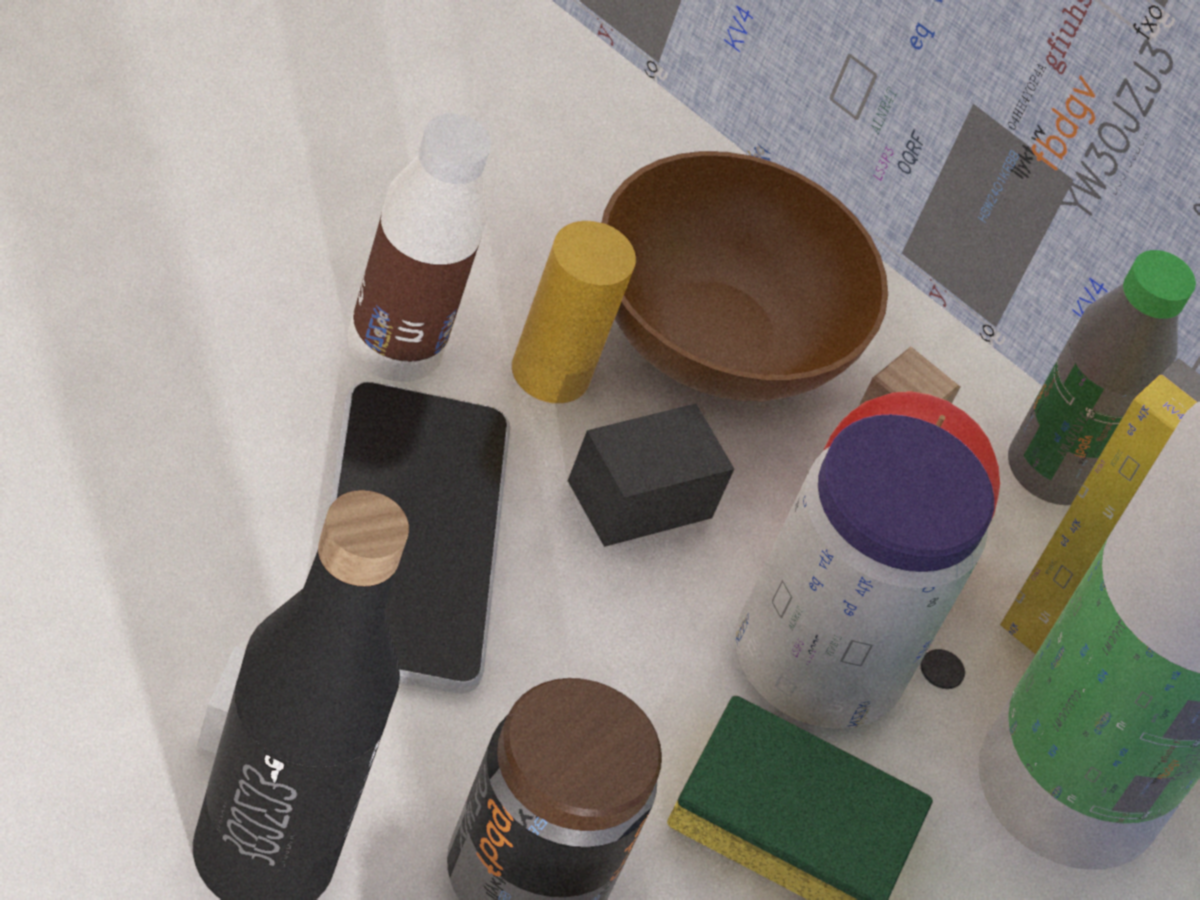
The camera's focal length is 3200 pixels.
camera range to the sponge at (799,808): 137 centimeters.
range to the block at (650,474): 144 centimeters.
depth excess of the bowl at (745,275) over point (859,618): 22 centimeters.
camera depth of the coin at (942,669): 146 centimeters.
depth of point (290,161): 156 centimeters.
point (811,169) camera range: 201 centimeters.
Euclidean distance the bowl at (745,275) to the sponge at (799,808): 32 centimeters.
